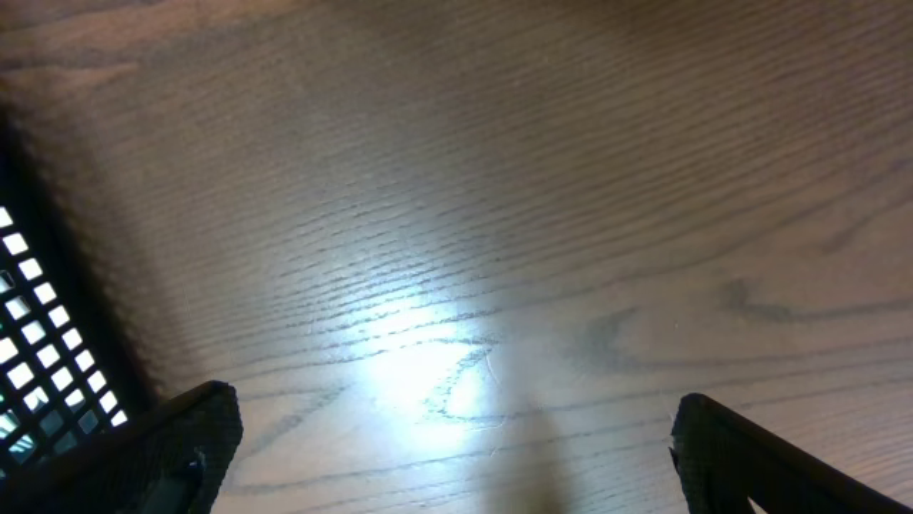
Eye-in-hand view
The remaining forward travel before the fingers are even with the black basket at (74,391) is 9 centimetres.
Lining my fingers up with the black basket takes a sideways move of 18 centimetres to the left.
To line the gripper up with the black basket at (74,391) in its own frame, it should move 18 centimetres to the left and 7 centimetres down.
